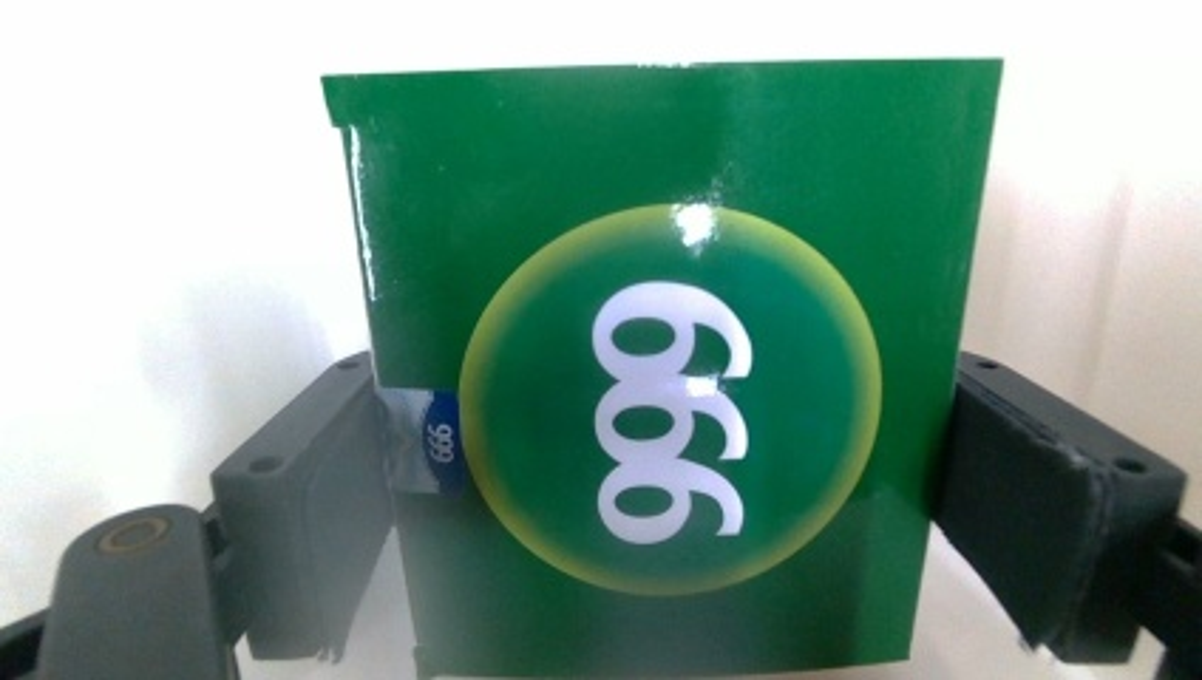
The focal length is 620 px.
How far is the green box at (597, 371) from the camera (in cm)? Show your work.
True size: about 7.2 cm
Edge pixels: (377, 377), (952, 363)
Size in the image = sqrt((952 - 377)^2 + (377 - 363)^2) = 575 px
Distance = focal length * true size / size in the image = 620 * 7.2 / 575 = 7.8 cm
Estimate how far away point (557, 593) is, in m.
0.084
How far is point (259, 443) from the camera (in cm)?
7.0
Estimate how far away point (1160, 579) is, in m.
0.062
